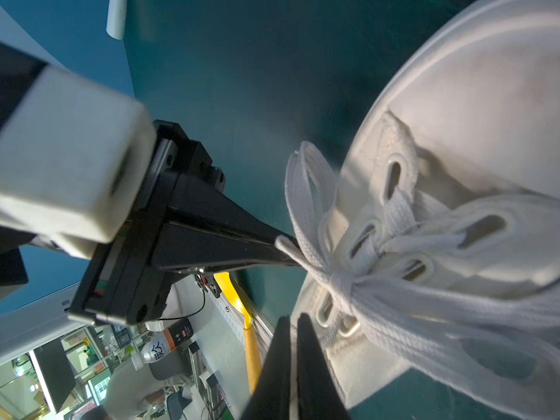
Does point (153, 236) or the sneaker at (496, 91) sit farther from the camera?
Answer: Point (153, 236).
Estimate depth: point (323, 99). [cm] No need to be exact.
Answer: Approx. 17cm.
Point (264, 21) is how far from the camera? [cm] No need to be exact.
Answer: Approx. 18cm.
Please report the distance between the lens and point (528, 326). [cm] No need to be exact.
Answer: Approx. 8cm.
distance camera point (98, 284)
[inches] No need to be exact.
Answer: Approx. 5in.
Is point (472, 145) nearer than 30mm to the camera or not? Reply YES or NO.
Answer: NO.
